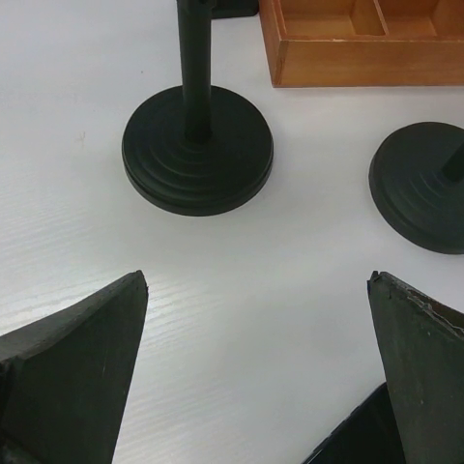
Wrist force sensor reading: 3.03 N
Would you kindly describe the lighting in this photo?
The lighting is soft and fairly even, with a gentle sheen on the pale surface.
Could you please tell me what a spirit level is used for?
A spirit level is used to check whether a surface is perfectly horizontal or vertical.
Tell me whether the point seen at <357, 440> is left or right of the end effector.
Right.
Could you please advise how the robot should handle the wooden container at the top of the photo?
Grip one of its wooden walls gently and keep it level so that anything inside stays put.
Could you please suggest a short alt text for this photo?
Gripper above round black bases and a wooden tray
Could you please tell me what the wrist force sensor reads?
3.03 N
